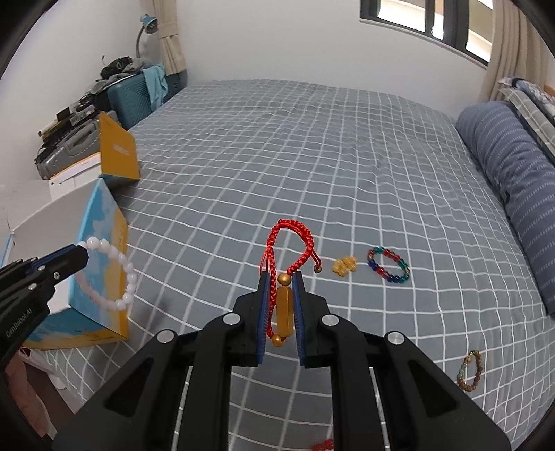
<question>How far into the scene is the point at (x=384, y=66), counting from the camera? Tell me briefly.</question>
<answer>The estimated depth of the point at (x=384, y=66) from the camera is 71 cm.</answer>
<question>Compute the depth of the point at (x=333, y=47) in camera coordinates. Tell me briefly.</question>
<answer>The distance between the lens and the point at (x=333, y=47) is 72 cm.</answer>
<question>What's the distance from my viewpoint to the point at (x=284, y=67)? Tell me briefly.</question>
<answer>The point at (x=284, y=67) has a depth from the camera of 85 cm.</answer>
